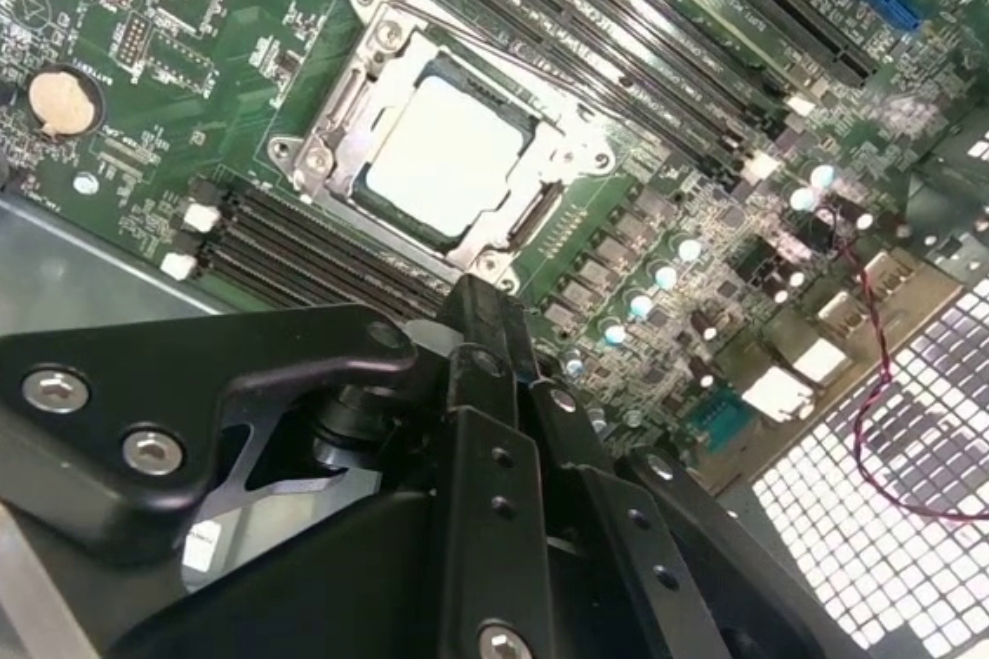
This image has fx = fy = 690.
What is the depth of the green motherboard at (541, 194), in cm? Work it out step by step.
Physical size: about 31.9 cm
Opposite edges: (21, 194), (908, 194)
Size in pixels = 908 - 21 = 887 px
Depth = focal length * physical size / size in pixels = 690 * 31.9 / 887 = 24.8 cm
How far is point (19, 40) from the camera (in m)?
0.217
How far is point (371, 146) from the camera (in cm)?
22.9
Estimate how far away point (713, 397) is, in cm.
29.1
